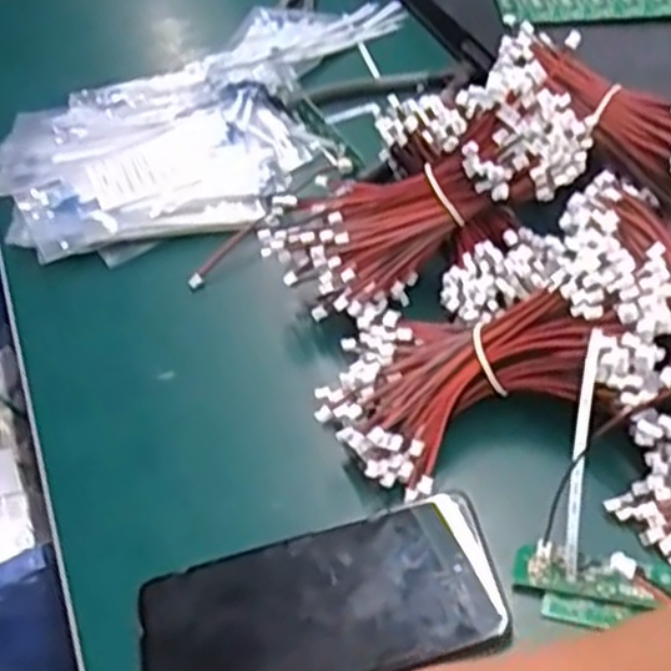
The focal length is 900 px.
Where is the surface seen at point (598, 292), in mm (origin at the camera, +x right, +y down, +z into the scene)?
(120, -20, 407)

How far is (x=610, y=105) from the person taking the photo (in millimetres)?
481

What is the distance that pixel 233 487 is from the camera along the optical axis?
17.81 inches

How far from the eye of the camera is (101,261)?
1.840 feet

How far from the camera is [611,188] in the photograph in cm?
46.9

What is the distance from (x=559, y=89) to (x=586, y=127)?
3.0cm

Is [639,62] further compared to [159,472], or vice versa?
[639,62]

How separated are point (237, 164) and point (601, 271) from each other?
0.262 meters

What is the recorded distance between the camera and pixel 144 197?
1.859ft

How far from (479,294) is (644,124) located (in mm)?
134

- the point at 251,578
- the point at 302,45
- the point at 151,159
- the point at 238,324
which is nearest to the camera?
the point at 251,578

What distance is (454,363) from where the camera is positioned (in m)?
0.432

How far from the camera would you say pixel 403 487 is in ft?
1.416

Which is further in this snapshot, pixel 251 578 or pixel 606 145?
pixel 606 145

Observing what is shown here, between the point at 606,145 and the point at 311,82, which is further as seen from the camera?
the point at 311,82

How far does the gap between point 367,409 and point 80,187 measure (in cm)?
25.7

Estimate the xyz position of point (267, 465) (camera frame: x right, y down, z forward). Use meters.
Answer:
(-0.034, 0.065, 0.459)

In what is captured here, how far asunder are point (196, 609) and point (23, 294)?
246mm

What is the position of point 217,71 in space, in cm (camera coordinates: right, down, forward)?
(-8.5, -18.9, 64.6)

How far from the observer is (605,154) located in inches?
19.38

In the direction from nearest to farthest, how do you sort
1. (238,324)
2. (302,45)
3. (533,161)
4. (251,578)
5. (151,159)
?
(251,578) → (533,161) → (238,324) → (151,159) → (302,45)

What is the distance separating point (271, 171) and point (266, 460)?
0.204 meters

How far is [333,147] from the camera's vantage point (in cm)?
59.4
